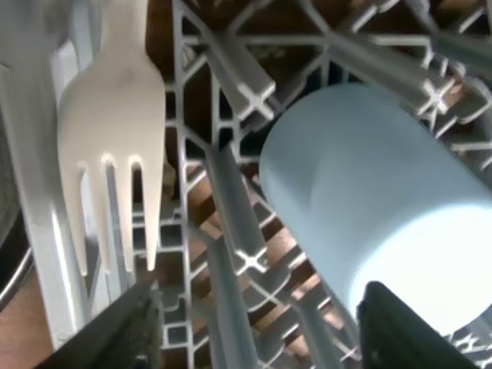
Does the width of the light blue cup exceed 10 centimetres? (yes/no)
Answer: No
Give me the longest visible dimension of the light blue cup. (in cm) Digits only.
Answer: 10.3
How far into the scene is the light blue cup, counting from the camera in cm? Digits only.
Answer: 12.4
